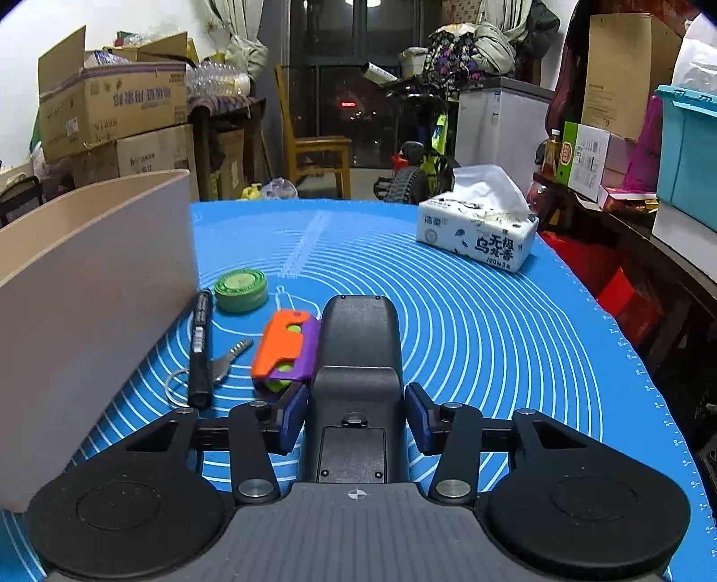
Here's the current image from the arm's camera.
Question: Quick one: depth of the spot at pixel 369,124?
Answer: 278.3 cm

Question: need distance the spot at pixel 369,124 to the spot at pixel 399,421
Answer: 323.3 cm

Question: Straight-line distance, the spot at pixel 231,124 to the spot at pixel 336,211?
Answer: 126.9 cm

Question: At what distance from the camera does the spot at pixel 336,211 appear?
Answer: 51.1 cm

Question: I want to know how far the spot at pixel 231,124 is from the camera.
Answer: 135.0 cm

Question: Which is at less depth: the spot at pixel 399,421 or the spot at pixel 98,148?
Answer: The spot at pixel 399,421

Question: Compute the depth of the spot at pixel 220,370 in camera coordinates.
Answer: 21.5 cm

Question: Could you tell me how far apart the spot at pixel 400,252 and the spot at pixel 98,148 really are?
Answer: 92.4 cm

